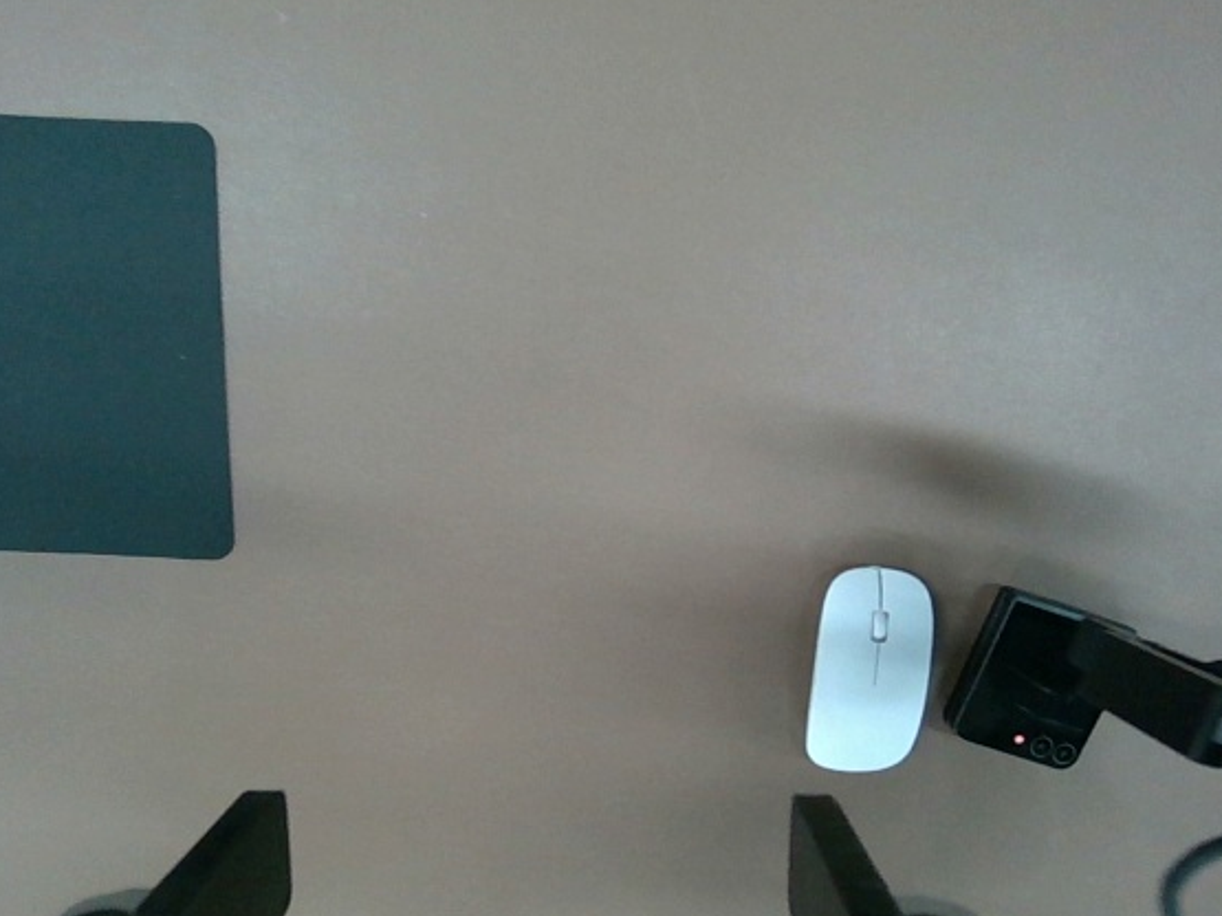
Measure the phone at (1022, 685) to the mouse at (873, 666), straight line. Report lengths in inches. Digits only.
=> 3.2
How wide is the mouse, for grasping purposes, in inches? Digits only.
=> 2.4
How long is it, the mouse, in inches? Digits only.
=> 4.3
